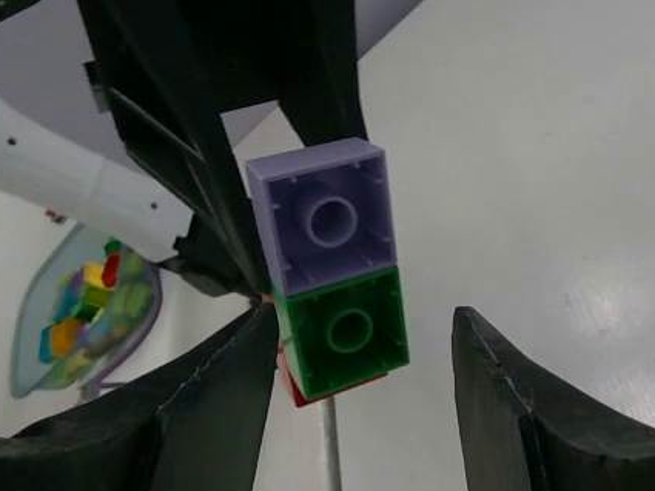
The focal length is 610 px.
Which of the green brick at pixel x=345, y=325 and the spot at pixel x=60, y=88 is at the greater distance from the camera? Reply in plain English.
Probably the spot at pixel x=60, y=88.

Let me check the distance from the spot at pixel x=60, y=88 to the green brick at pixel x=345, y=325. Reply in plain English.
0.702 m

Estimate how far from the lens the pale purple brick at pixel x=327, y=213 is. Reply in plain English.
Depth: 0.151 m.

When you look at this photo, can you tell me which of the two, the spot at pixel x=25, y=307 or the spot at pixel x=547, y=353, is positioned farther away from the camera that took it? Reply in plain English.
Probably the spot at pixel x=25, y=307.

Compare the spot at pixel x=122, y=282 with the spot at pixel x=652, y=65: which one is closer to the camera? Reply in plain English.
The spot at pixel x=652, y=65 is closest.

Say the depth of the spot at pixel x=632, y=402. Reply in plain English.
0.341 m, roughly.

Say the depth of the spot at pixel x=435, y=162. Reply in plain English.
0.562 m.

